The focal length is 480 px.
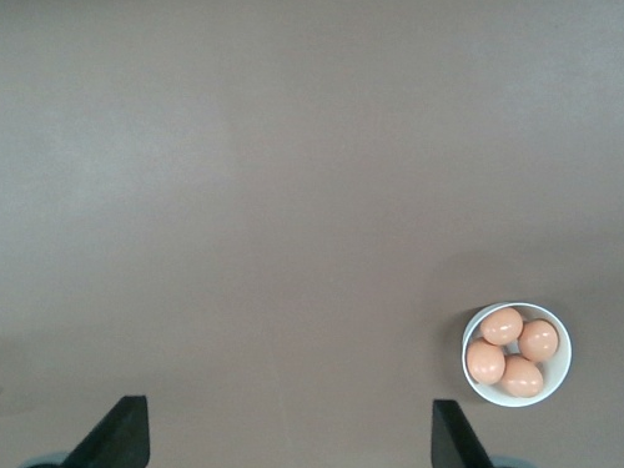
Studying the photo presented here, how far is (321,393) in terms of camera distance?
57.9cm

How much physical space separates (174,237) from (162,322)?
4.09 inches

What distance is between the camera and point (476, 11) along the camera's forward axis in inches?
20.34

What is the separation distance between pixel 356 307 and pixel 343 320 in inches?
0.83

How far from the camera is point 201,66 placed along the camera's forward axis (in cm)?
54.2

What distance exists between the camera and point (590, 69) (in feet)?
1.694

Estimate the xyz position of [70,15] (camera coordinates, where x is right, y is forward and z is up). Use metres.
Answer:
(-0.270, 0.543, 0.244)

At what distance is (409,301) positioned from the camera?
559mm

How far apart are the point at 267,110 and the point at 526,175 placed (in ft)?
0.981

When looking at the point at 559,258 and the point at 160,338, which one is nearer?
the point at 559,258

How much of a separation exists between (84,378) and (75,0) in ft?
1.448

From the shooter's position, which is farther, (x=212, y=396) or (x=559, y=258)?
(x=212, y=396)

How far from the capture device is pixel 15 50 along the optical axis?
0.552 meters

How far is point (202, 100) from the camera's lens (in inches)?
21.51

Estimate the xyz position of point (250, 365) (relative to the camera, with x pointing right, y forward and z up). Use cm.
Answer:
(-7.4, 58.1, -15.7)

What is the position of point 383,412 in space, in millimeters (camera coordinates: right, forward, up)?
(86, 577, -215)

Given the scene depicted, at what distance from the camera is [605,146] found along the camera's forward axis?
20.67 inches

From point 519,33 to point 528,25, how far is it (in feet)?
0.039

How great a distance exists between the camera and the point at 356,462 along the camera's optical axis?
587mm

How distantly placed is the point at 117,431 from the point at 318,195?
0.437m
